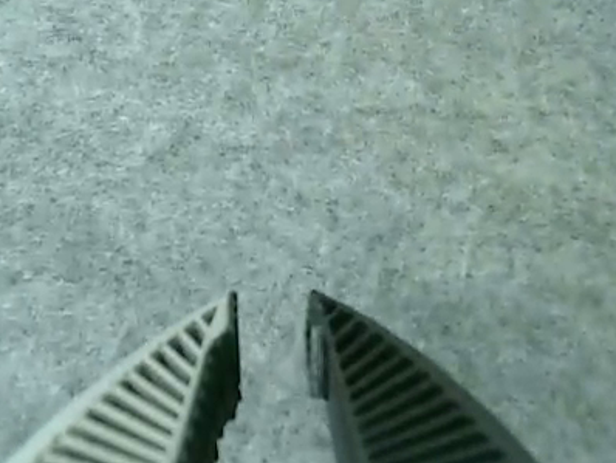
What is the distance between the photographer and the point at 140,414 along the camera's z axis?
0.318 feet

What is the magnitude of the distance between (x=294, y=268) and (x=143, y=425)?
115 mm

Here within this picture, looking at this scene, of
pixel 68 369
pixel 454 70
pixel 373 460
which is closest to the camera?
pixel 373 460

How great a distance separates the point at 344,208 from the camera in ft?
0.70

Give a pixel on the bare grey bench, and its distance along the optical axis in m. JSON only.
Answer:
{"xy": [282, 20], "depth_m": 0.238}

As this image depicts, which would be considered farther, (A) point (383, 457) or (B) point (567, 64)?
(B) point (567, 64)

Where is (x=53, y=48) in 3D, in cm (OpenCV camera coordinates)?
(-8.5, -6.1, 23.1)

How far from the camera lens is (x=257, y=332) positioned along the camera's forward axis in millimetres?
201

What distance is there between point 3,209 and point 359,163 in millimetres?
109

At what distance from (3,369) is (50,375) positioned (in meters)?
0.01

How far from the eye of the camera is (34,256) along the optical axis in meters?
0.21

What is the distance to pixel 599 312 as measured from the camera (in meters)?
0.20

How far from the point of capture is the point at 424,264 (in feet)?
0.69

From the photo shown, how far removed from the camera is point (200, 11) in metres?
0.24

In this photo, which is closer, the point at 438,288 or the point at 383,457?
the point at 383,457

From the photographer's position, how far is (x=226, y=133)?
222mm

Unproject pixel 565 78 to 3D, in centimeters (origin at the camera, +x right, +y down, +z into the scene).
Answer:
(8.6, -5.1, 23.2)

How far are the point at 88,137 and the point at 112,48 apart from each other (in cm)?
3.4
